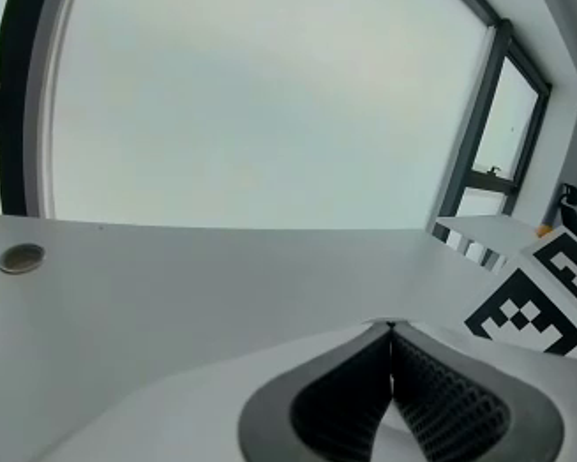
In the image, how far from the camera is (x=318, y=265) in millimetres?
439

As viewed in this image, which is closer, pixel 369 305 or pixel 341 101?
pixel 369 305

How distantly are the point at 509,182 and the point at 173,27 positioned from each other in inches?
77.91

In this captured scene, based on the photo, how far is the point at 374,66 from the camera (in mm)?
803

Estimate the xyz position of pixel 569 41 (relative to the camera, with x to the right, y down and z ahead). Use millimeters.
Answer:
(1333, -966, 619)

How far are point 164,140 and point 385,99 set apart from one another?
0.754 meters

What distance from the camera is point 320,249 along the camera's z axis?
1.610 ft

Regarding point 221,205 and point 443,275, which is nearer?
point 443,275

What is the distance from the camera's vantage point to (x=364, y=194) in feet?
3.456

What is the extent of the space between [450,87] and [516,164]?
1005 mm

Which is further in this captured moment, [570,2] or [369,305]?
[570,2]

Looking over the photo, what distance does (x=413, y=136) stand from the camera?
3.284 ft

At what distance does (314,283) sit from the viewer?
1.292ft

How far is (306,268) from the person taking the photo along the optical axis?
0.425 metres

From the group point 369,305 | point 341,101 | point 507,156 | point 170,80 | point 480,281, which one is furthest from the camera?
point 507,156

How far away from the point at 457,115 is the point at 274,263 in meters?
1.181

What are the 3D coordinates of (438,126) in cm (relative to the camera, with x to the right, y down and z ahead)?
(66.3, -48.3, 101.8)

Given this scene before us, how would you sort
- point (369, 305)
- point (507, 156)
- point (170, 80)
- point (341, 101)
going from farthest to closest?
point (507, 156) > point (341, 101) > point (170, 80) > point (369, 305)

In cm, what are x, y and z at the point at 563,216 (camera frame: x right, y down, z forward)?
(217.0, -4.2, 138.9)

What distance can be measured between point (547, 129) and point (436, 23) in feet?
4.176

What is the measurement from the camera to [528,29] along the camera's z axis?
0.697m

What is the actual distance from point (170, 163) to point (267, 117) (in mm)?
308

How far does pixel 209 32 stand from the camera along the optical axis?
62.8cm
